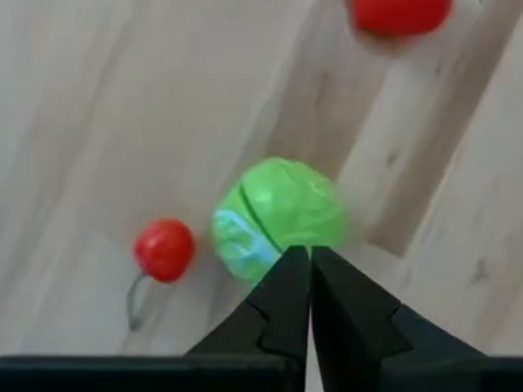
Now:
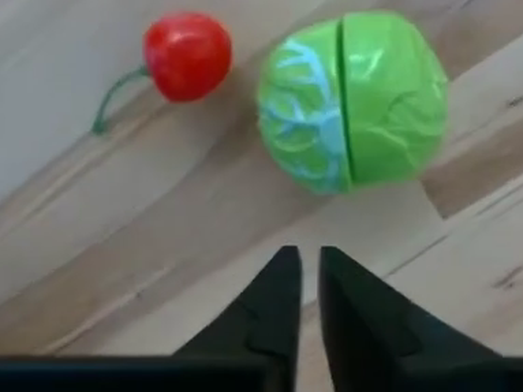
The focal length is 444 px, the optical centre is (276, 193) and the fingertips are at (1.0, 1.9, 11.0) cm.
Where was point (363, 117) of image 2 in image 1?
[281, 233]
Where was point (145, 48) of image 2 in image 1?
[136, 259]
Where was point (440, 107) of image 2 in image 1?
[326, 200]
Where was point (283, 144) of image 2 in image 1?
[245, 274]
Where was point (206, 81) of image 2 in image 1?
[184, 258]
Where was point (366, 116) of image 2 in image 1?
[282, 231]
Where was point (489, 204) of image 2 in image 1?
[426, 229]
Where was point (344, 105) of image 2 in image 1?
[265, 232]
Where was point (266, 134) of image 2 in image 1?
[235, 273]
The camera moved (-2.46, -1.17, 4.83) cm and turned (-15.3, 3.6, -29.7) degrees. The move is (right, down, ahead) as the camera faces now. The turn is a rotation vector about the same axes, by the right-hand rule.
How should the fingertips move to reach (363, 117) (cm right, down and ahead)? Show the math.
In image 1: (281, 233)
Lens distortion: small
Without the rotation = (281, 233) rotated by (15.3, -3.6, 29.7) degrees = (264, 109)
Shift in x = 264 - 363 = -99 px
Pixels from centre = 264 - 276 = -12 px
Depth = (focal length × move right - pixels from centre × move ahead) / shift = (444 × (-2.46) - (-12) × 4.83) / (-99) = (-1092.24 - (-57.96)) / (-99) = -1034.28 / (-99) = 10.4 cm
Right of the camera = (x - centre x) × depth / focal length = (363 - 276) × 10.4 / 444 = 2.0 cm
Down from the camera = (y - centre y) × depth / focal length = (117 - 193) × 10.4 / 444 = -1.8 cm
Offset = (right, down, depth) - fingertips = (2.0, -1.8, 10.4) - (1.0, 1.9, 11.0) = (1.0, -3.7, -0.6) cm
Between the fingers? no
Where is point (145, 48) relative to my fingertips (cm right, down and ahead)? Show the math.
In image 1: (136, 259)
Lens distortion: small
Without the rotation = (136, 259) rotated by (15.3, -3.6, 29.7) degrees = (119, 56)
Shift in x = 119 - 145 = -26 px
Pixels from centre = 119 - 276 = -157 px
Depth = (focal length × move right - pixels from centre × move ahead) / shift = (444 × (-2.46) - (-157) × 4.83) / (-26) = (-1092.24 - (-758.31)) / (-26) = -333.93 / (-26) = 12.8 cm
Right of the camera = (x - centre x) × depth / focal length = (145 - 276) × 12.8 / 444 = -3.8 cm
Down from the camera = (y - centre y) × depth / focal length = (48 - 193) × 12.8 / 444 = -4.2 cm
Offset = (right, down, depth) - fingertips = (-3.8, -4.2, 12.8) - (1.0, 1.9, 11.0) = (-4.8, -6.1, 1.8) cm
Between the fingers? no
